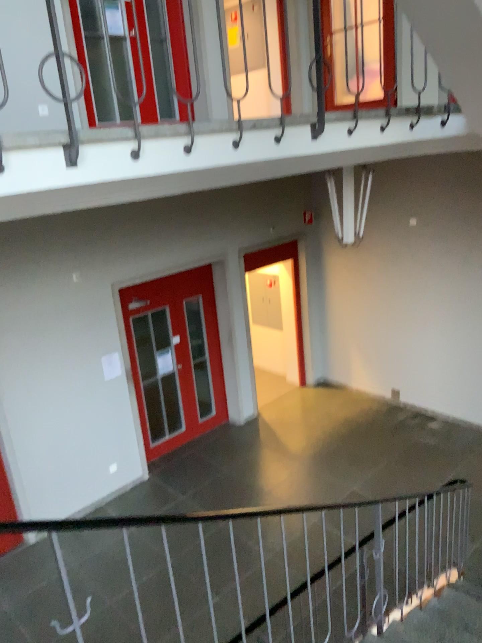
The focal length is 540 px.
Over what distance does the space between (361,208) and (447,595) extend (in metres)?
3.15

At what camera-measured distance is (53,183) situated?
2.12 m

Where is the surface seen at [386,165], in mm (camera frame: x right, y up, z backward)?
(1254, 1271, -4598)

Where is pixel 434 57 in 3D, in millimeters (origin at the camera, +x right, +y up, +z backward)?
(907, 1197, -2510)

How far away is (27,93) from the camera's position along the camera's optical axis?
6.33 ft

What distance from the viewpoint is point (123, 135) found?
7.45 ft

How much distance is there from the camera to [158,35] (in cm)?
222

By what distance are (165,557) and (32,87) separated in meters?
1.80

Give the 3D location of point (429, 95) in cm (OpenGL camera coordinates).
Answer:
(123, 142, -350)

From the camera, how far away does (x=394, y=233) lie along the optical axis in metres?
4.89

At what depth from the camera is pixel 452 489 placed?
405cm

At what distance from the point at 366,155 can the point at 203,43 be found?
1.42 m

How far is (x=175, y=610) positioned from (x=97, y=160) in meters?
2.14

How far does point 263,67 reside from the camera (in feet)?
8.60

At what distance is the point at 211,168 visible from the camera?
2561mm

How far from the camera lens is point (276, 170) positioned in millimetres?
2945

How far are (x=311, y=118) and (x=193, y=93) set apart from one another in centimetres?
81
